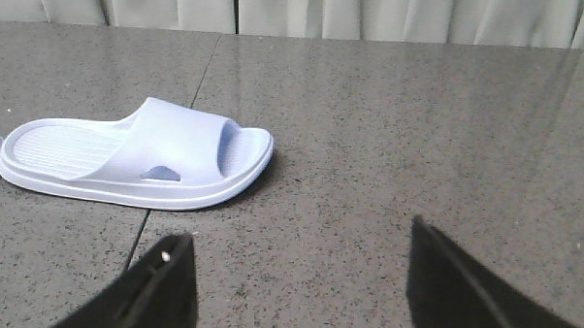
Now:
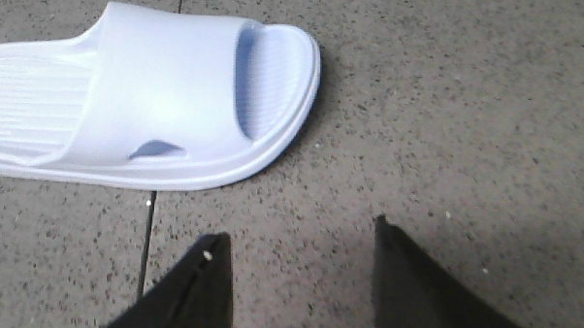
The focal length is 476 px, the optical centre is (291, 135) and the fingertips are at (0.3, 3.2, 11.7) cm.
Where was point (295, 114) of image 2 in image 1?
[253, 167]
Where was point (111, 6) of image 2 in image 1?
[149, 99]
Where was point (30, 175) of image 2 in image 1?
[63, 192]
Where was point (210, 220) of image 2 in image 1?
[185, 228]
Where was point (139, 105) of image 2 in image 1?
[157, 144]
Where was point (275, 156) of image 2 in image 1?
[237, 192]
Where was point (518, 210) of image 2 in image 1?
[391, 236]
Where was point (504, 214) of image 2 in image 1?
[382, 238]
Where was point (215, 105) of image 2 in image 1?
[204, 151]
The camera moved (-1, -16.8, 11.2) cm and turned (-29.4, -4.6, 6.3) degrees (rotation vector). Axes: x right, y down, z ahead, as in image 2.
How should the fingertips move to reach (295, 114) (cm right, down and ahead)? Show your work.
Match in image 1: (253, 167)
Lens distortion: small
Corrected for the turn = (253, 167) rotated by (29.4, 4.6, -6.3) degrees = (280, -89)
Parallax in y = -89 − 114 = -203 px
Pixels from centre = -89 − 135 = -224 px
Depth = (focal length × move down − pixels from centre × move ahead) ÷ parallax = (476 × (-16.8) − (-224) × 11.2) ÷ (-203) = (-7996.8 − (-2508.8)) ÷ (-203) = -5488 ÷ (-203) = 27.0 cm
Right of the camera = (x − centre x) × depth ÷ focal length = (295 − 291) × 27.0 ÷ 476 = 0.2 cm
Down from the camera = (y − centre y) × depth ÷ focal length = (114 − 135) × 27.0 ÷ 476 = -1.2 cm
From the fingertips = (right, down, depth) − fingertips = (0.2, -1.2, 27.0) − (0.3, 3.2, 11.7) = (-0.1, -4.4, 15.3) cm
Is that point where the fingertips would close? no
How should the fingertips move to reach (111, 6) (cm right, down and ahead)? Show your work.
Match in image 1: (149, 99)
Lens distortion: small
Corrected for the turn = (149, 99) rotated by (29.4, 4.6, -6.3) degrees = (150, -160)
Parallax in y = -160 − 6 = -166 px
Pixels from centre = -160 − 135 = -295 px
Depth = (focal length × move down − pixels from centre × move ahead) ÷ parallax = (476 × (-16.8) − (-295) × 11.2) ÷ (-166) = (-7996.8 − (-3304)) ÷ (-166) = -4692.8 ÷ (-166) = 28.3 cm
Right of the camera = (x − centre x) × depth ÷ focal length = (111 − 291) × 28.3 ÷ 476 = -10.7 cm
Down from the camera = (y − centre y) × depth ÷ focal length = (6 − 135) × 28.3 ÷ 476 = -7.7 cm
From the fingertips = (right, down, depth) − fingertips = (-10.7, -7.7, 28.3) − (0.3, 3.2, 11.7) = (-11.0, -10.9, 16.6) cm
Is that point where the fingertips would close? no
